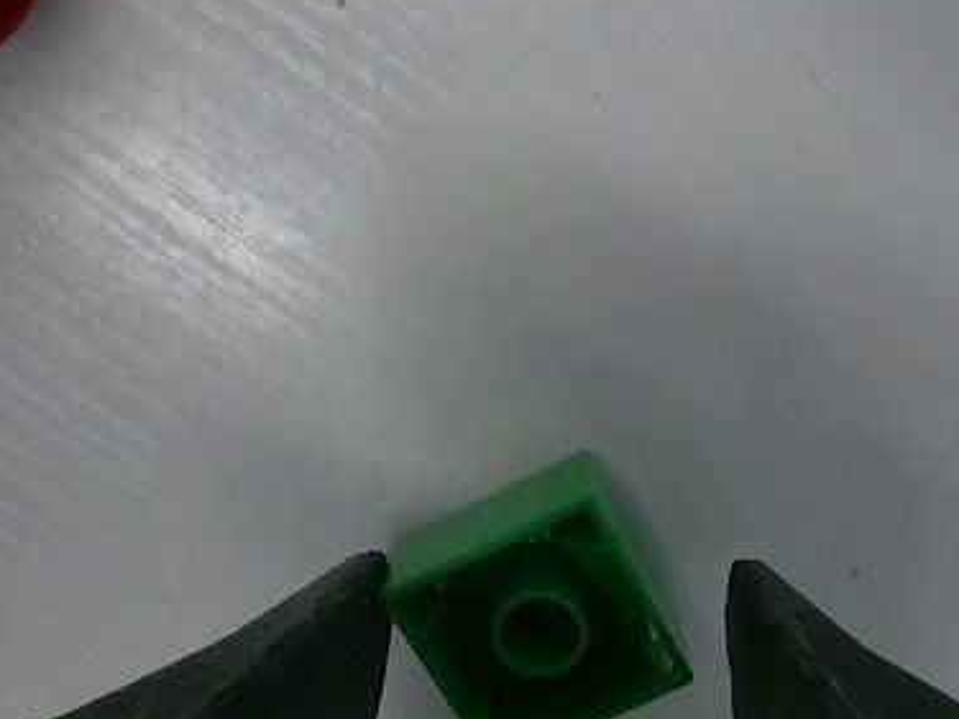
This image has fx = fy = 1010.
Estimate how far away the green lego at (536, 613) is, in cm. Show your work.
Real size ≈ 3.3 cm
Edge pixels: (427, 665), (645, 563)
Size in pixels = √((645 − 427)² + (665 − 563)²) = 241 px
Depth = focal length × real size ÷ size in pixels = 1010 × 3.3 ÷ 241 = 13.8 cm
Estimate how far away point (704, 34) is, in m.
0.131
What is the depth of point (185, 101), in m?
0.133
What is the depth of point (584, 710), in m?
0.144
